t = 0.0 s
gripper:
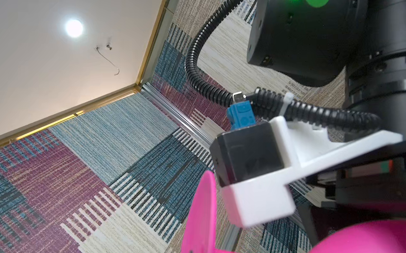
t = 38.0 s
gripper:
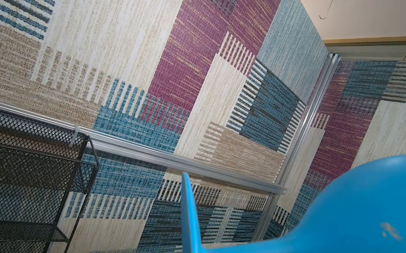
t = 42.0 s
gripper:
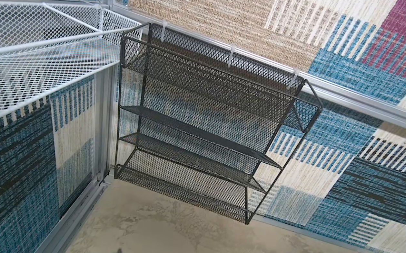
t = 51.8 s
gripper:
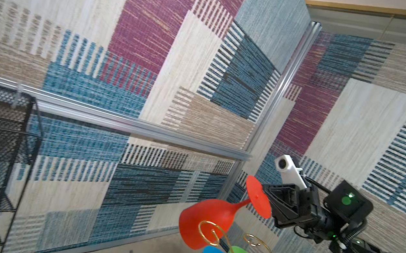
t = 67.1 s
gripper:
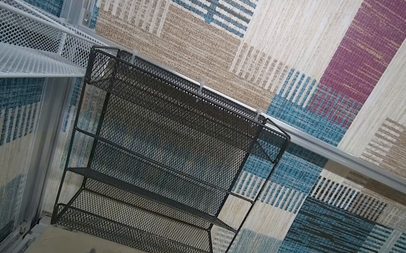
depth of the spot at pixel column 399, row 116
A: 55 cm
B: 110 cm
A

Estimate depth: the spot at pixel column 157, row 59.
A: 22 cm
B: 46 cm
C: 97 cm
B

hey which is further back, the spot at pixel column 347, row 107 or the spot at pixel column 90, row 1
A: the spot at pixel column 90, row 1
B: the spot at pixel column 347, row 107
B

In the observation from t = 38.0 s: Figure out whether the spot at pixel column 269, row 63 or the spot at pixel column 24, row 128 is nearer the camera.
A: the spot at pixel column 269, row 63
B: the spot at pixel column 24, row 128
B

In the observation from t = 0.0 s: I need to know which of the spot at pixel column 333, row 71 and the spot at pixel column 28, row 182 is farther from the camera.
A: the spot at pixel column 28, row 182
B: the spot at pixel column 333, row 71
A

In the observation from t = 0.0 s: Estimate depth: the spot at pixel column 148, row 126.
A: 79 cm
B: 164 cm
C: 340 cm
A

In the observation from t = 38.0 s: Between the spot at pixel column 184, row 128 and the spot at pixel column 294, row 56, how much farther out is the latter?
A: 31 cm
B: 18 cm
B

